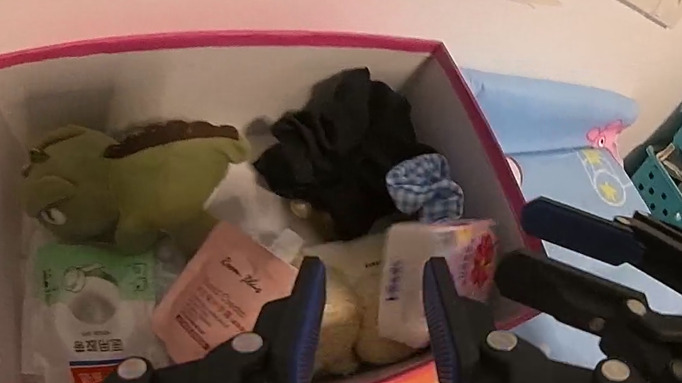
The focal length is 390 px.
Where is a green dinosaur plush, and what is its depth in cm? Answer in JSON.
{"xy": [125, 192], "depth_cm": 16.1}
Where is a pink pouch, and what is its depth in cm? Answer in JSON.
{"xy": [219, 292], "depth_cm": 16.5}
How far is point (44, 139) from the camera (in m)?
0.144
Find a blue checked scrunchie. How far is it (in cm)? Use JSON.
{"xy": [424, 187], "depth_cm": 21.1}
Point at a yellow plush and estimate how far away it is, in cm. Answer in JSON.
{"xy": [340, 317], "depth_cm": 17.1}
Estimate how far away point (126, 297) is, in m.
0.156
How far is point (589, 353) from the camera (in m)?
0.263
